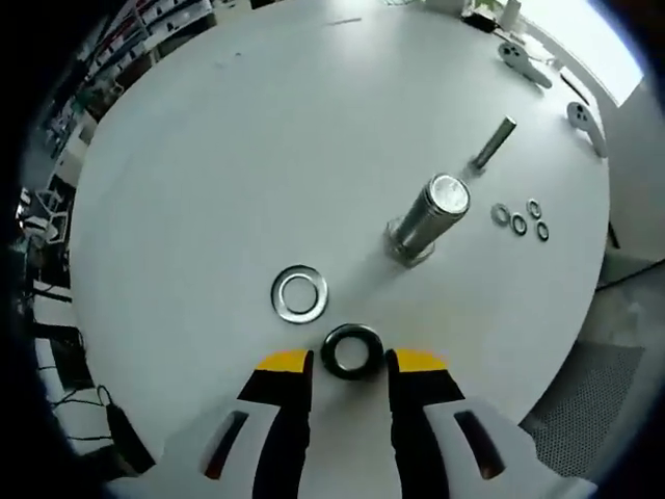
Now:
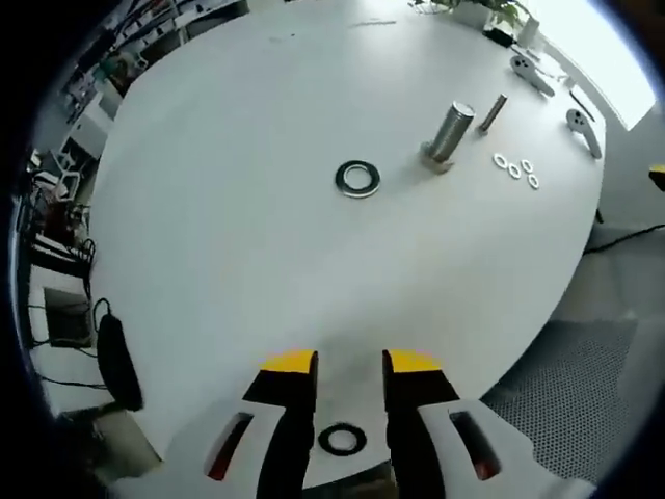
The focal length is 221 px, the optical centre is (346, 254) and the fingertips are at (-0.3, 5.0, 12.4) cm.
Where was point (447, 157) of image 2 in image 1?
[420, 250]
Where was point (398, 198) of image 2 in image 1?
[356, 308]
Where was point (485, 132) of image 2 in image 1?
[482, 170]
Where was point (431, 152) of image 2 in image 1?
[398, 242]
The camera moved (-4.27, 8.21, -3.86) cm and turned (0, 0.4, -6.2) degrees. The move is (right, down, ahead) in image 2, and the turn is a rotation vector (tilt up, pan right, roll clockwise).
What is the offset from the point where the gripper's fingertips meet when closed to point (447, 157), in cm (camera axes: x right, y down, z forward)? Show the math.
Match in image 1: (420, 250)
Lens distortion: too large to triangulate
Depth ≈ 15.9 cm
Right of the camera ≈ 8.5 cm
Down from the camera ≈ -8.1 cm
From the fingertips = (right, down, depth) - fingertips = (8.5, -8.1, 15.9) - (-0.3, 5.0, 12.4) = (8.8, -13.1, 3.5) cm
Between the fingers? no
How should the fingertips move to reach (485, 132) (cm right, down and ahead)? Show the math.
Match in image 1: (482, 170)
Lens distortion: too large to triangulate
Depth ≈ 19.3 cm
Right of the camera ≈ 16.5 cm
Down from the camera ≈ -14.4 cm
From the fingertips = (right, down, depth) - fingertips = (16.5, -14.4, 19.3) - (-0.3, 5.0, 12.4) = (16.8, -19.4, 6.9) cm
Between the fingers? no
